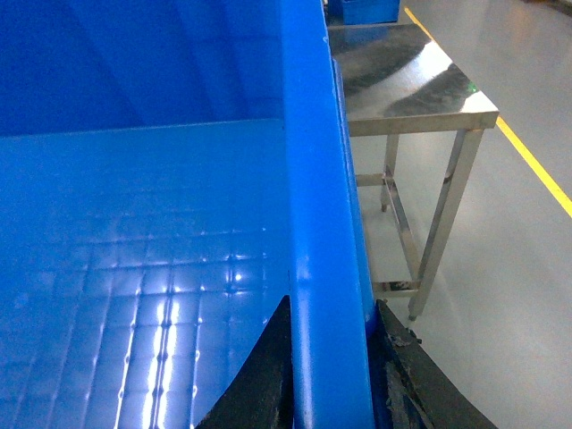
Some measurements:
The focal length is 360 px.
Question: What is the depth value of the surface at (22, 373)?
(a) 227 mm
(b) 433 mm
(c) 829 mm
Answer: a

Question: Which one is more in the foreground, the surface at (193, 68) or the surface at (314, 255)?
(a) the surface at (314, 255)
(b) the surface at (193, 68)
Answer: a

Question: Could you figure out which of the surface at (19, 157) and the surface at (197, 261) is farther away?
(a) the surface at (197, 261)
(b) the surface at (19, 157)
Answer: b

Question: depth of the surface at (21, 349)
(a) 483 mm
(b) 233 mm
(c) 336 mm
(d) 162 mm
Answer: b

